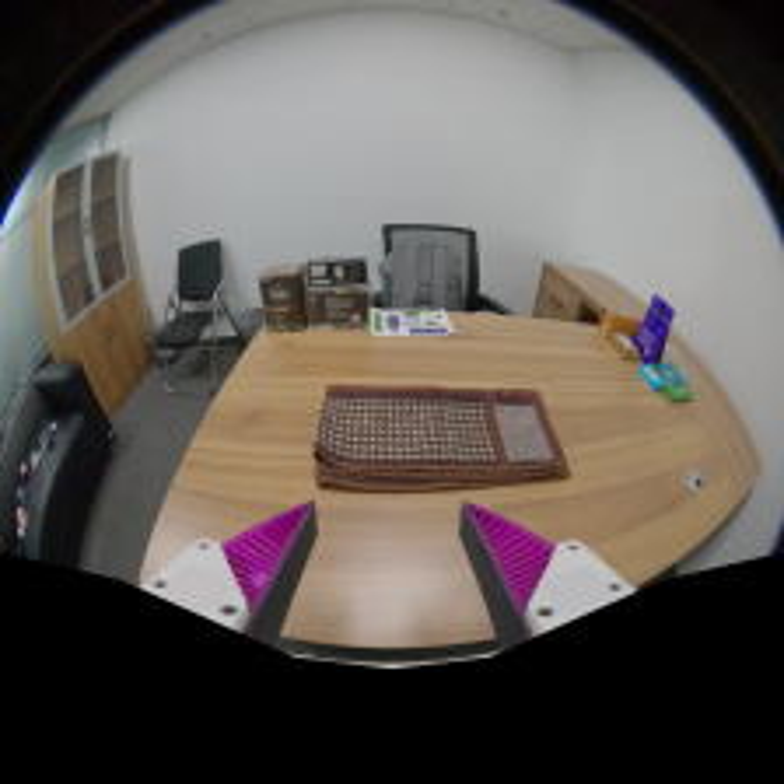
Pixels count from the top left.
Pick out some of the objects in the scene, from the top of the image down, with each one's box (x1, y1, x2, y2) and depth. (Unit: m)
- black mesh office chair: [374, 224, 514, 315]; 1.094 m
- gray backpack: [378, 231, 466, 312]; 1.094 m
- black mesh office chair: [154, 238, 245, 396]; 1.540 m
- brown cardboard box: [304, 256, 371, 329]; 0.635 m
- wooden cabinet: [532, 262, 606, 326]; 1.277 m
- brown cardboard box: [259, 266, 308, 332]; 0.654 m
- blue packet: [637, 364, 662, 392]; 0.581 m
- brown checkered folded mat: [315, 385, 570, 490]; 0.422 m

